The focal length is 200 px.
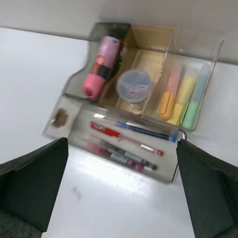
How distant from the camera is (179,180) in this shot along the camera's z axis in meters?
0.308

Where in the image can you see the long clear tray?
(66, 106)

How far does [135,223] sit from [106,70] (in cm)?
27.2

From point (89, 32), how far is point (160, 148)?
0.968 ft

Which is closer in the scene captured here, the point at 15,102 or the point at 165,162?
the point at 165,162

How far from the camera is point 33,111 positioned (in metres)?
0.448

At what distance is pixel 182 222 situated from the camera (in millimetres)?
289

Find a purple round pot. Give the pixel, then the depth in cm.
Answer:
(135, 85), 33.0 cm

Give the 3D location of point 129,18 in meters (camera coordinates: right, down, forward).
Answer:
(0.019, -0.175, 0.337)

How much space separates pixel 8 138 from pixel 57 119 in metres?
0.167

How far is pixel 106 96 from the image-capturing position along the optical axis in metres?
0.336

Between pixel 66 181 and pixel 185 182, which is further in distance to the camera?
pixel 66 181

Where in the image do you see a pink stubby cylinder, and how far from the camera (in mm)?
[101,65], 372 mm

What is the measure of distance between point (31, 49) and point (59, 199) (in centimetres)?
38.2

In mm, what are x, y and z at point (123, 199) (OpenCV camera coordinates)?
(7, 136, 327)

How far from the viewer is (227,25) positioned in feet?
0.872

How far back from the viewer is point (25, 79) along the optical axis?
489mm

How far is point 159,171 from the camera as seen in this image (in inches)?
12.61

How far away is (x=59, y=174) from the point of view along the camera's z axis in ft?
0.445

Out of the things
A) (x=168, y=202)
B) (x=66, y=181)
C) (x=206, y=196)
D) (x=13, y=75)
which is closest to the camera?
(x=206, y=196)
